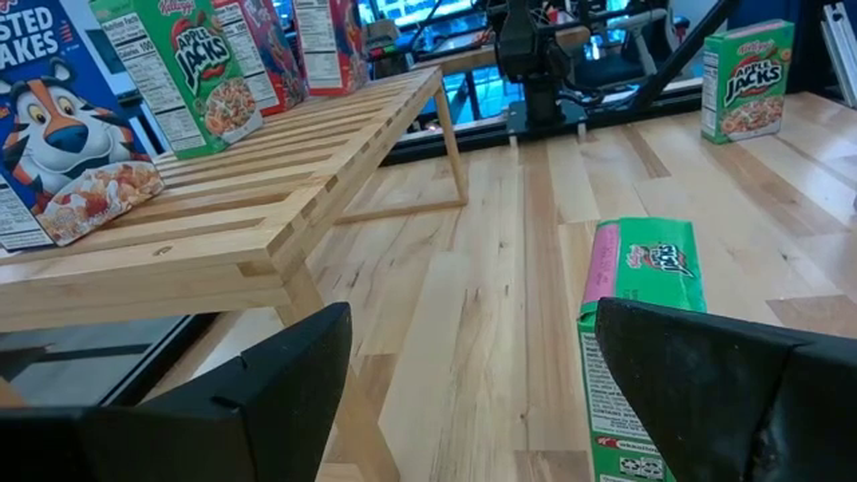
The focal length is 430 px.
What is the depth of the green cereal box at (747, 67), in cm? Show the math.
Actual size ≈ 12.8 cm
Opposite edges: (746, 138), (749, 26)
Size in pixels = √((749 - 746)² + (138 - 26)²) = 112 px
Distance from the camera = focal length · actual size / size in pixels = 430 · 12.8 / 112 = 49.1 cm
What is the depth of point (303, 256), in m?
0.186
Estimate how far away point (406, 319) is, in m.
0.388
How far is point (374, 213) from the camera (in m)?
0.606
